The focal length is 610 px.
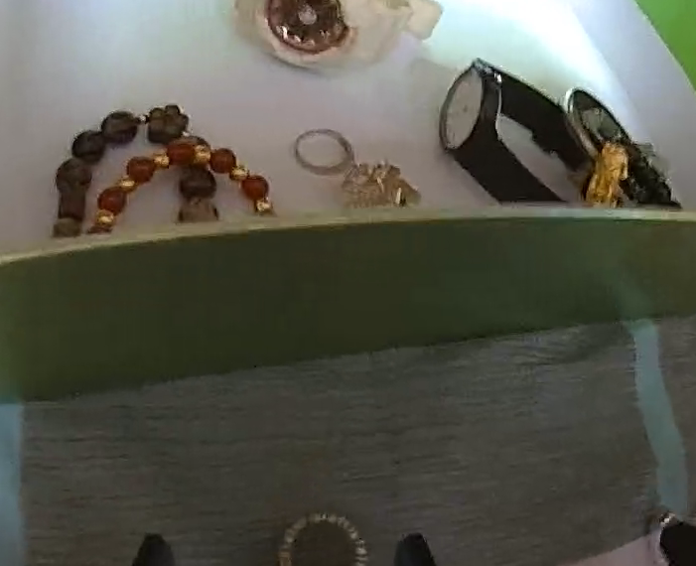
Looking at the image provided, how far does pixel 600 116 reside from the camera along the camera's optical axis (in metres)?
0.221

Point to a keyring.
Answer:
[318,149]

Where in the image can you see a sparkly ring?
(323, 559)

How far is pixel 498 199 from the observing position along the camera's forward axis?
197mm

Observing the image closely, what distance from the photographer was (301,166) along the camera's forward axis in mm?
191

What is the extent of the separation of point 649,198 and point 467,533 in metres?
0.143

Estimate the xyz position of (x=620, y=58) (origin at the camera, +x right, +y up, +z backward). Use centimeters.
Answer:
(13.2, 11.3, -26.2)

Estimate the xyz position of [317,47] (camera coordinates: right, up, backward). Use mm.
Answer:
(-9, 82, -201)

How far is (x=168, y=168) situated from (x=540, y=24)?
200 mm

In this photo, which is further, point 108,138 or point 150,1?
point 150,1

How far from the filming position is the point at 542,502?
0.162 metres

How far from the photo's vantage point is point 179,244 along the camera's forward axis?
0.298 ft

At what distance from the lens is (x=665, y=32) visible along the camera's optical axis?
23.3 centimetres

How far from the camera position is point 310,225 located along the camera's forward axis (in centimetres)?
9.6

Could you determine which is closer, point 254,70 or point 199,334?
point 199,334

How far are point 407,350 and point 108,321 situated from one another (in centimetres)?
8.9

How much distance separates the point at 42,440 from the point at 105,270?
2.72 inches

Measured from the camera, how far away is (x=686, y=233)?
0.134 m

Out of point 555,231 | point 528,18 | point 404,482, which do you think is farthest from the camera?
point 528,18
